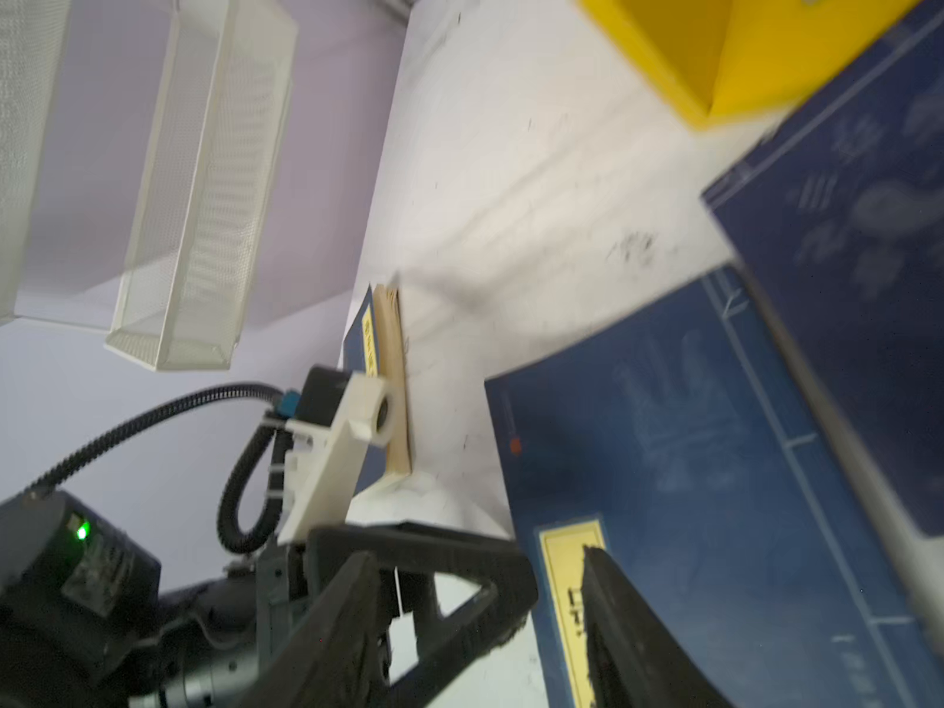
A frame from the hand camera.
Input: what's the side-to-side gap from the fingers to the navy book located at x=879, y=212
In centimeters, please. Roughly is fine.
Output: Right: 13 centimeters.
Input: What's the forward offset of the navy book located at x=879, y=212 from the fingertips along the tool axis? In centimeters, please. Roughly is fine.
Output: Roughly 6 centimeters.
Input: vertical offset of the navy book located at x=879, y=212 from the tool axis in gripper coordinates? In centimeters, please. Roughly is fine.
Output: Up: 7 centimeters.
